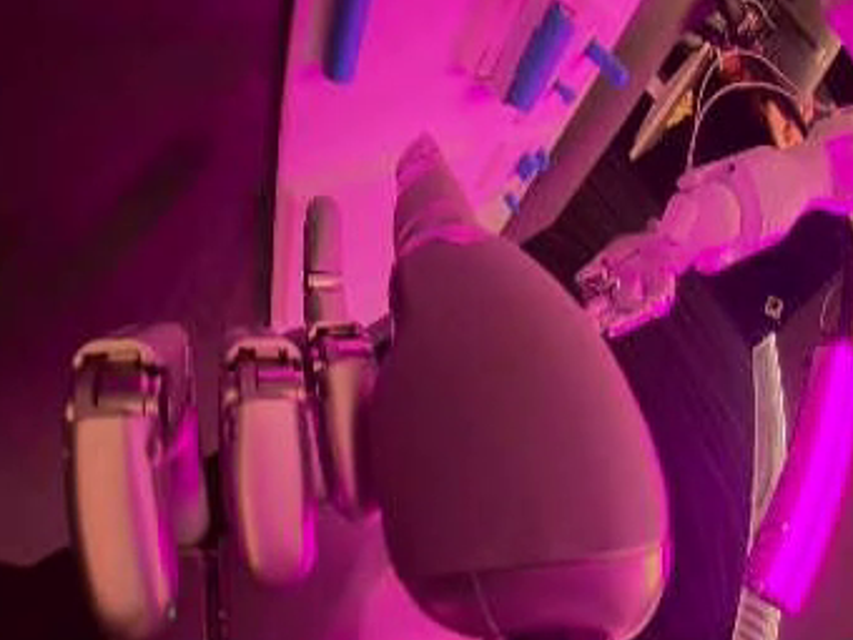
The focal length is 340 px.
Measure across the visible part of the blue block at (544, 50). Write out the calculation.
True size ≈ 5.8 cm
Edge pixels: (517, 105), (564, 11)
Size in pixels = sqrt((564 - 517)^2 + (105 - 11)^2) = 105 px
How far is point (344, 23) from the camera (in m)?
0.11
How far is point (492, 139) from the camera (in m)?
0.27
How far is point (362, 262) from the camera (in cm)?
27.1
